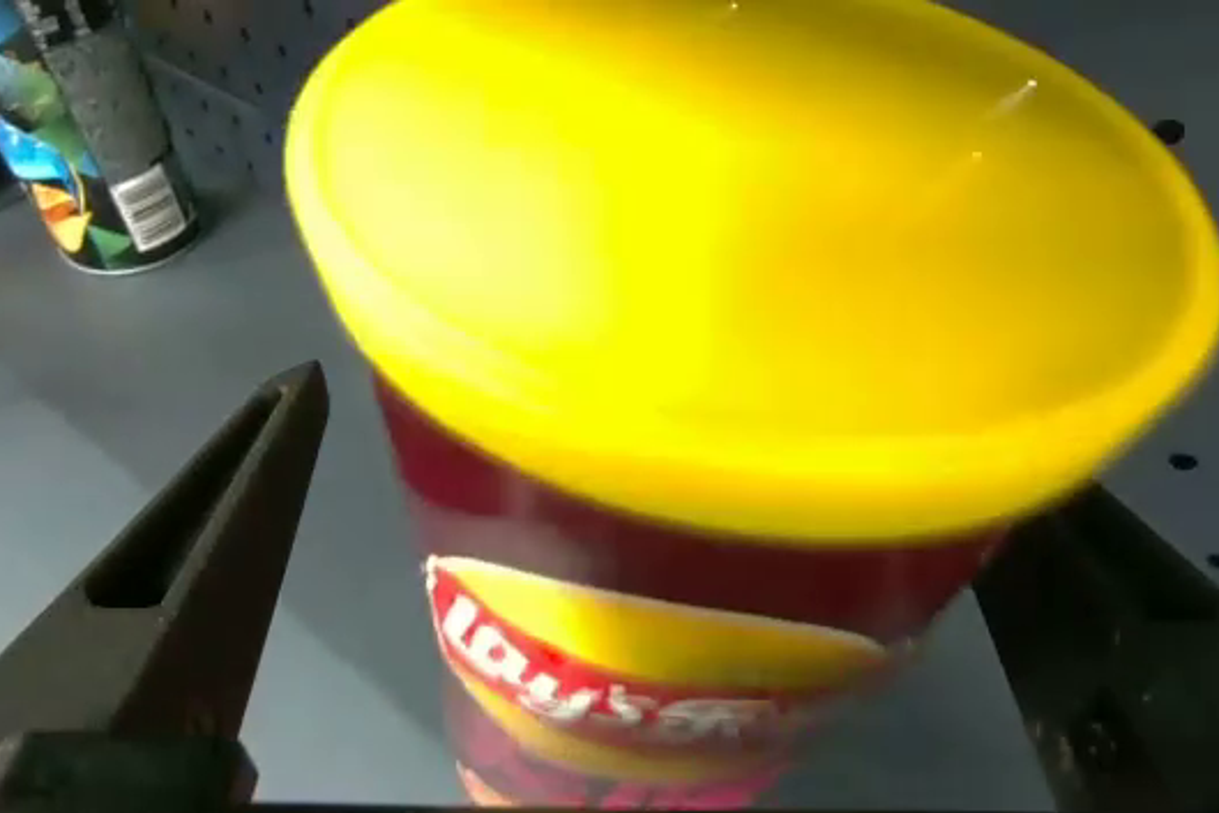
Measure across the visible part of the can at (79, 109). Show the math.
Real span ≈ 6.5 cm
Edge pixels: (1, 153), (145, 74)
Span in pixels = sqrt((145 - 1)^2 + (153 - 74)^2) = 164 px
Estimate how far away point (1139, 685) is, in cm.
7.3
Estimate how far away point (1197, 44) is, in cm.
15.7
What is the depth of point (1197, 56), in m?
0.16
